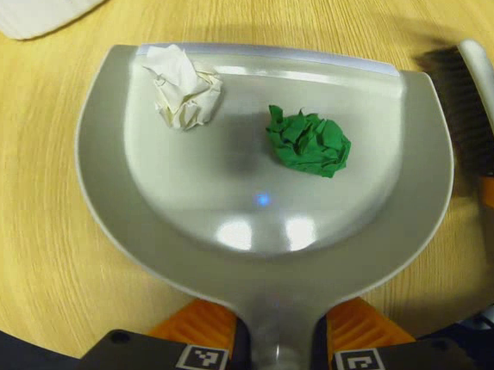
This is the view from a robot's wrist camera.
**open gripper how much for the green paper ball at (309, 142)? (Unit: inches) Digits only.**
2

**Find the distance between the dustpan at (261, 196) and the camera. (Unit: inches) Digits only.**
6

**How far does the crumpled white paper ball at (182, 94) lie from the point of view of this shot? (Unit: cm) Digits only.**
14

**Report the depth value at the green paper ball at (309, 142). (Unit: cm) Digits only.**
15

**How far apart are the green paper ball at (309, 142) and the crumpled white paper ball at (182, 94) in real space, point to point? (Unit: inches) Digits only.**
3

